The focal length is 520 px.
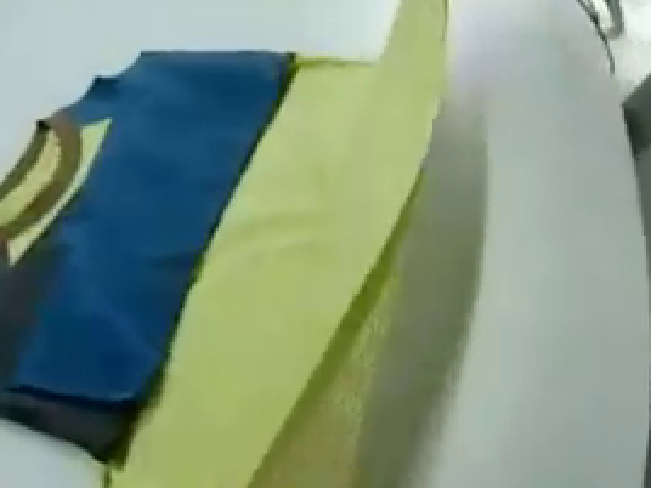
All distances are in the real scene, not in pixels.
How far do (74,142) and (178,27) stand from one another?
0.179 meters

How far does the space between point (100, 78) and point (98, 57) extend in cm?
6.4

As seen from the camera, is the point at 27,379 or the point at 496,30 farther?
the point at 496,30

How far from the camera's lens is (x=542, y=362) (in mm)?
256

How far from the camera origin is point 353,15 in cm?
46.2

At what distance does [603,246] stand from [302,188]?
201 mm

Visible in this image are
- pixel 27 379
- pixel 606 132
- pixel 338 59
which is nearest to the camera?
pixel 27 379

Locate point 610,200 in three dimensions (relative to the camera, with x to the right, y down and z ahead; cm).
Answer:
(20.0, -3.2, 32.0)

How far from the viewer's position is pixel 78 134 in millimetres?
373

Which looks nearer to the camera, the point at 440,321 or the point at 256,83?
the point at 440,321

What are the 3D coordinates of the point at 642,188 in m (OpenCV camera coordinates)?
(0.261, -0.048, 0.363)

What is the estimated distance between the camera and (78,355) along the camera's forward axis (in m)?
0.256

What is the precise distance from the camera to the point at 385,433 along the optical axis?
238 millimetres

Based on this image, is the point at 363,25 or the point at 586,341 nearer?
the point at 586,341

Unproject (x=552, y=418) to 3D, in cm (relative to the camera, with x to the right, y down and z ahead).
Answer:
(12.0, 8.6, 23.8)

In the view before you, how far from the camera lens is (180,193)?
0.327m

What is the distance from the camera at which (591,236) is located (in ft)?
0.992

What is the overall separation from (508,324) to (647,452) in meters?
0.111

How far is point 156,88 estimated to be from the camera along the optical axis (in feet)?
1.307

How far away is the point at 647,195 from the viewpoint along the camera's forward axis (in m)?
0.354

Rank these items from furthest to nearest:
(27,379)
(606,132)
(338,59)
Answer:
(338,59) → (606,132) → (27,379)

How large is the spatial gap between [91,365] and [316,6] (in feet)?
1.300

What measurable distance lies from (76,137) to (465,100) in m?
0.306
